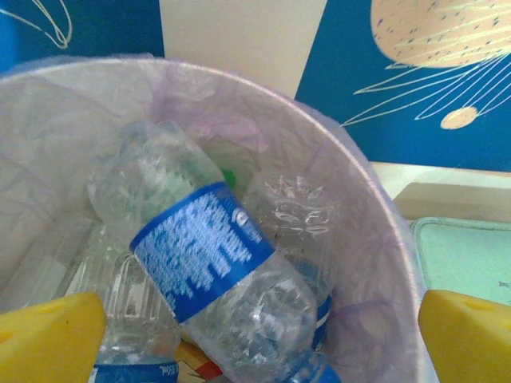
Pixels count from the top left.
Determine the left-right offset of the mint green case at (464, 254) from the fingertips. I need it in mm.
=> right by 265
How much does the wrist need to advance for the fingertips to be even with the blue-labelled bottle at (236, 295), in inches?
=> 1.2
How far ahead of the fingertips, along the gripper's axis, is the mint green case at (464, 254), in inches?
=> 10.1
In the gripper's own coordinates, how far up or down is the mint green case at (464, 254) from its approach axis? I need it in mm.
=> down by 175
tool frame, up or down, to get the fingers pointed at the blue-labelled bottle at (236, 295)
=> down
